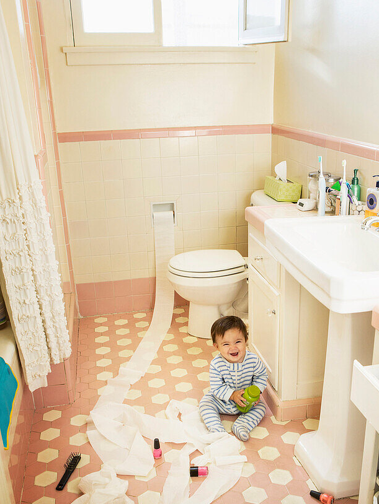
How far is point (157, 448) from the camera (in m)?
2.141
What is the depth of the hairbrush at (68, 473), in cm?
207.8
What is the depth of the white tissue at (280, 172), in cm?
313.9
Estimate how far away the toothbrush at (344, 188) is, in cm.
229.1
